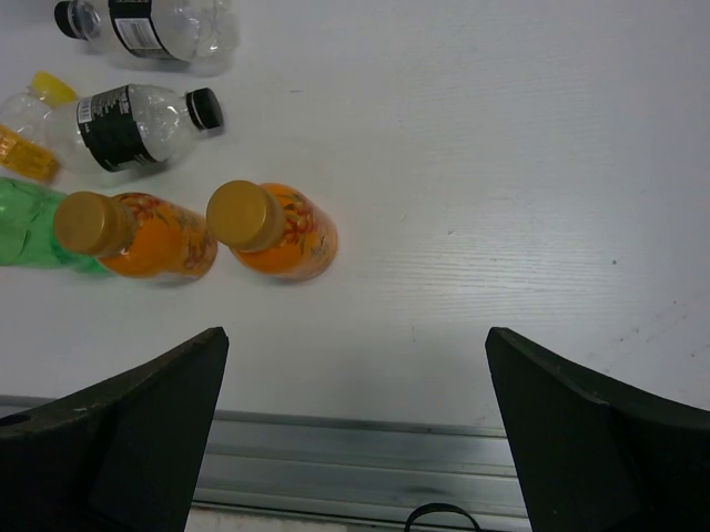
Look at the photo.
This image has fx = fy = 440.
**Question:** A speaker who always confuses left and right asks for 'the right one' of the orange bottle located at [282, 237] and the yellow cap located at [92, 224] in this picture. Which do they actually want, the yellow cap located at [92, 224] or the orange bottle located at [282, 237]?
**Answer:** The yellow cap.

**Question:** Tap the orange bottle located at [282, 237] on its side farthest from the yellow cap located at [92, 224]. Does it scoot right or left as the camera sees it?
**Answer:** Left.

